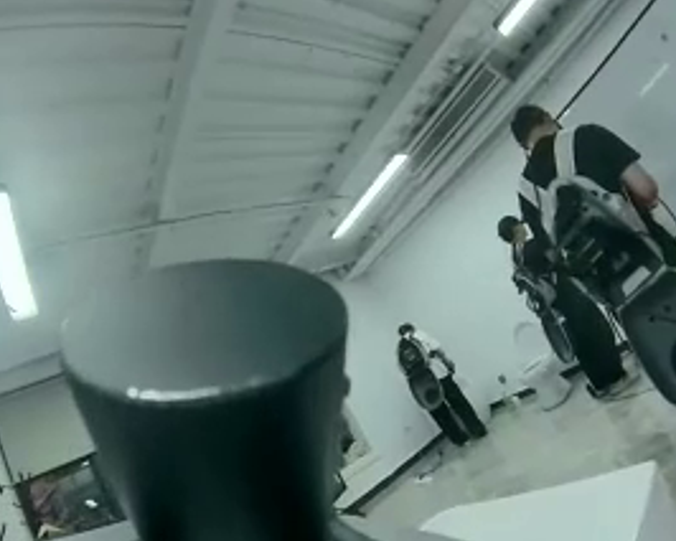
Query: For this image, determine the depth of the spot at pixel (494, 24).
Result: 2.43 meters
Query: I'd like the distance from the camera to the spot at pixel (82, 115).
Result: 1.60 meters
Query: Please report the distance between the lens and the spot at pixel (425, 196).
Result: 4.22 meters
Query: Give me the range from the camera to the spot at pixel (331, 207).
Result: 3.68 meters
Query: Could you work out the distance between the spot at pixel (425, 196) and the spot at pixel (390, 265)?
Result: 1.15 meters
